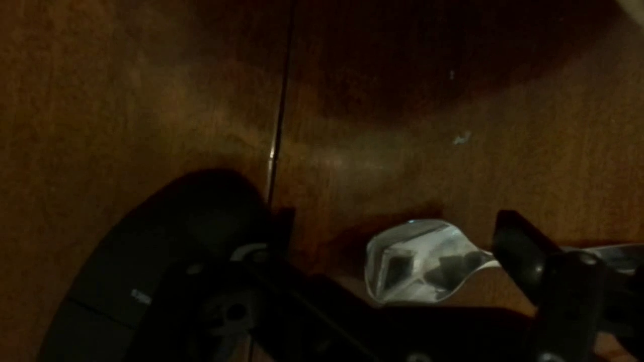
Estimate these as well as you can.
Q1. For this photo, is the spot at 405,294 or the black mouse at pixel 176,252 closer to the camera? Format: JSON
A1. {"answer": "black mouse at pixel 176,252"}

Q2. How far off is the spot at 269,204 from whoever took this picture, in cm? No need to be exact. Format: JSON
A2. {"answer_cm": 16}

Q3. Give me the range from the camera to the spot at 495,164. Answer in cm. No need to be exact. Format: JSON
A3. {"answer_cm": 19}

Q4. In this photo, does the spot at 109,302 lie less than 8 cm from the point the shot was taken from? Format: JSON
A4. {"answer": false}

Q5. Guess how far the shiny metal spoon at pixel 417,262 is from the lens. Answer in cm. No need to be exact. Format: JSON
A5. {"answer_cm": 18}

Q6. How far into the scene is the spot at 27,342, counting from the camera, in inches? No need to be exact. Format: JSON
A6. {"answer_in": 6}

